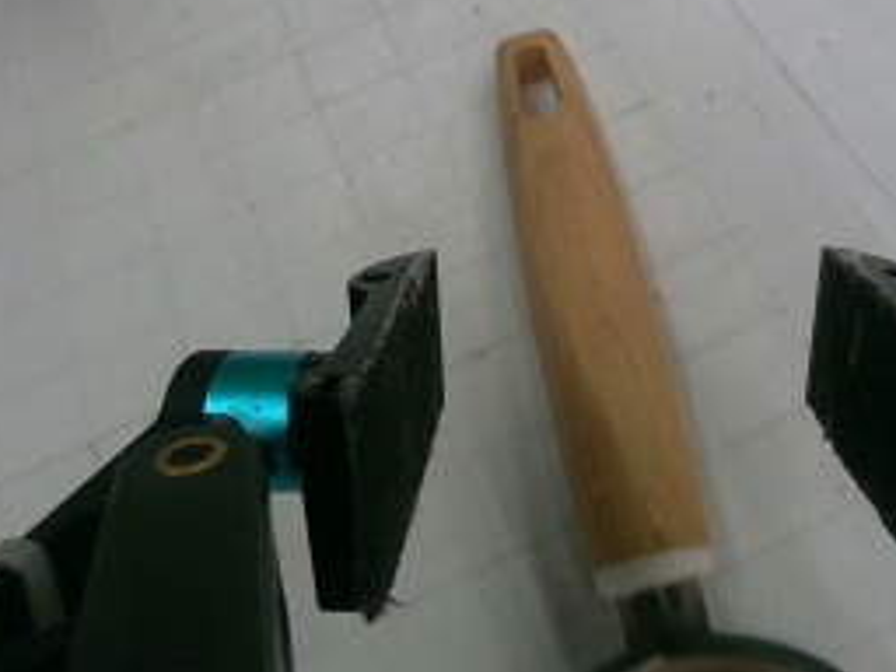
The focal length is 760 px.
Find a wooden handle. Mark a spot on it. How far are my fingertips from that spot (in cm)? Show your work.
Where the fingertips would meet: at (609, 336), depth ≈ 11.2 cm
Wooden handle: at (596, 330), depth ≈ 13.7 cm
Ahead = object depth - fingertip depth = 13.7 - 11.2 = 2.5 cm
Right of the fingertips ≈ 0.0 cm
Down from the fingertips ≈ 0.1 cm
Total distance = √(ahead² + right² + down²) = √(2.5² + 0.0² + 0.1²) = 2.5 cm
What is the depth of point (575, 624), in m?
0.134
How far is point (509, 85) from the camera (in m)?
0.170
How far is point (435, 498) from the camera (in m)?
0.146
